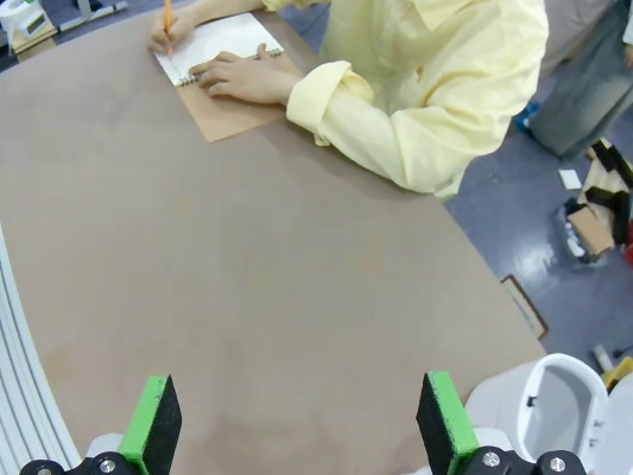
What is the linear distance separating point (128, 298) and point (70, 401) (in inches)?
5.82

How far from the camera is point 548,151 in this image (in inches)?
81.89

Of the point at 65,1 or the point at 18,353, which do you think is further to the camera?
the point at 65,1

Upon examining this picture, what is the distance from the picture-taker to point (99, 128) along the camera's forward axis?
23.66 inches

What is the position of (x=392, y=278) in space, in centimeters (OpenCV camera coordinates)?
(10.1, 5.4, 56.3)

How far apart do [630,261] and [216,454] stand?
225.1 cm

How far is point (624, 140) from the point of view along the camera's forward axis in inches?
92.39

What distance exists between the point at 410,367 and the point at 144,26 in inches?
30.00

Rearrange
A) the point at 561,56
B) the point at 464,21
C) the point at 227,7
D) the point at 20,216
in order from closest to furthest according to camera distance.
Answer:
the point at 20,216
the point at 464,21
the point at 227,7
the point at 561,56

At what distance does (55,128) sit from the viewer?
590mm

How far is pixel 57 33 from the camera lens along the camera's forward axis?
1.90m

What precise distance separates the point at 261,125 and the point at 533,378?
51.0 centimetres

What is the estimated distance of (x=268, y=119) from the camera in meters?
0.65

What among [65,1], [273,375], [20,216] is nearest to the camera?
[273,375]

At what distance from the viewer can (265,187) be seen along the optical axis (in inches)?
23.44

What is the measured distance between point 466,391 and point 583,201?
190.2cm

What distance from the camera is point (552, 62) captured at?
5.378ft

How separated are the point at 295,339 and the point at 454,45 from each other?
0.48 m

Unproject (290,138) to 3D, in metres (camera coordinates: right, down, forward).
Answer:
(-0.039, -0.150, 0.642)

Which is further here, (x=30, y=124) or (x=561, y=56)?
(x=561, y=56)

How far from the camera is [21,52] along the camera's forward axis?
1.47 meters

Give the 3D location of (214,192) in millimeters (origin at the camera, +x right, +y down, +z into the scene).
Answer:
(-139, -62, 578)

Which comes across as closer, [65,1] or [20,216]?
[20,216]
